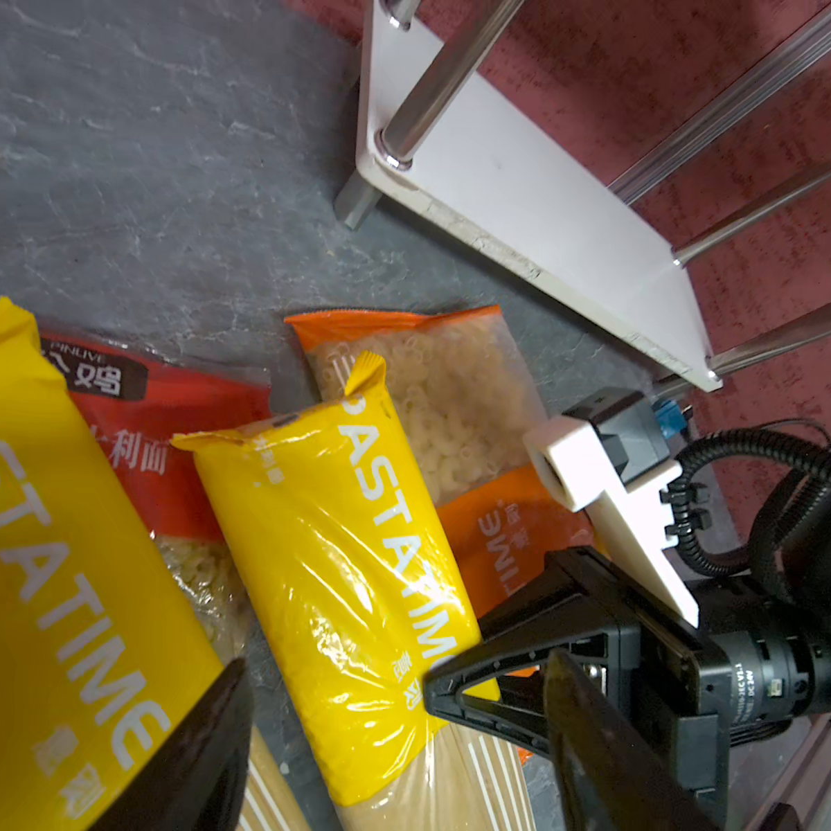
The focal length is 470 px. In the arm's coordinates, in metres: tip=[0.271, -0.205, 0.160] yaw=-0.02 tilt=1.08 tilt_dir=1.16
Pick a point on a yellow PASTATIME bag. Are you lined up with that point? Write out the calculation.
Yellow PASTATIME bag: at (315, 483)
Where the gripper would land, going straight down: (194, 682)
Error right in the picture ≈ 0.012 m
Error up in the picture ≈ 0.063 m
Picture right, in the arm's axes = (cos(yaw), sin(yaw)) = (cos(-0.02), sin(-0.02)) = (1.000, -0.020)
Picture up, in the arm's axes = (-sin(yaw), cos(yaw)) = (0.020, 1.000)
Move = error right × picture right + error up × picture up = 0.012 × (1.000, -0.020) + 0.063 × (0.020, 1.000) = (0.013, 0.063) m
Goal = tip + move = (0.271, -0.205) + (0.013, 0.063) = (0.284, -0.142) m
Length of the move = √(0.013² + 0.063²) = 0.064 m
Lined up (within 0.02 m)? 0.064 ≥ 0.02, so no
